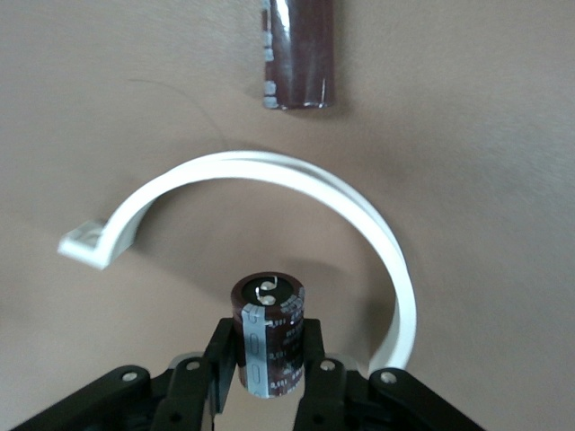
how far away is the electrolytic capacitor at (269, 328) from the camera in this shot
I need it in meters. 0.130 m
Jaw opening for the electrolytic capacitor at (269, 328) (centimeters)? 2.6 cm
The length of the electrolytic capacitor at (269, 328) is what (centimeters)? 5.1 cm
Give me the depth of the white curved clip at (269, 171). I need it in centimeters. 14.2 cm
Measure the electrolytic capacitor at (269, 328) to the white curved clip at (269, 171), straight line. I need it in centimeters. 6.1 cm
